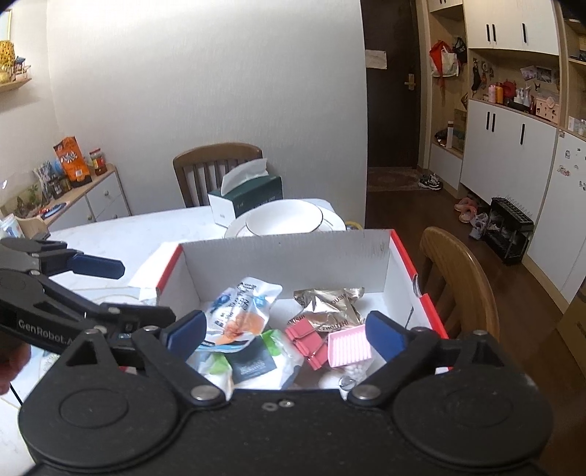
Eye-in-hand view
Q: Point to a green tissue box, then give the depth in centimeters.
A: <249, 196>, 55.0 centimetres
Q: Where in the image do you see the gold foil packet, and how far from the camera (in centimeters)?
A: <326, 304>, 30.9 centimetres
